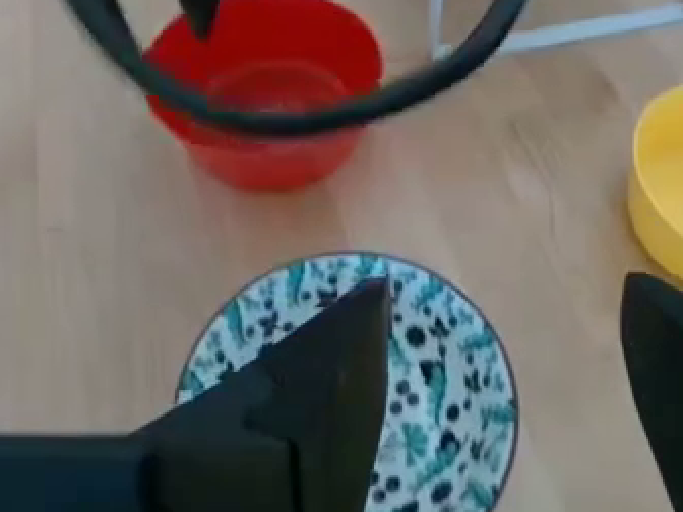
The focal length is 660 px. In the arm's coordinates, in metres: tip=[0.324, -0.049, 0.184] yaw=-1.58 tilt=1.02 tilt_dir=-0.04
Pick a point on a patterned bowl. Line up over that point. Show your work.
Patterned bowl: pixel (446, 450)
Where the gripper would land: (445, 509)
Offset right in the image ≈ 0.002 m
Offset up in the image ≈ 0.026 m
Image right, in the arm's axes = (cos(yaw), sin(yaw)) = (cos(-1.58), sin(-1.58)) = (-0.009, -1.000)
Image up, in the arm's axes = (-sin(yaw), cos(yaw)) = (1.000, -0.009)
Move = offset right × image right + offset up × image up = 0.002 × (-0.009, -1.000) + 0.026 × (1.000, -0.009) = (0.026, -0.002) m
Target = tip + move = (0.324, -0.049) + (0.026, -0.002) = (0.350, -0.051) m
Length of the move = √(0.026² + (-0.002)²) = 0.026 m
Lined up before the move (within 0.02 m)? 0.026 ≥ 0.02, so no
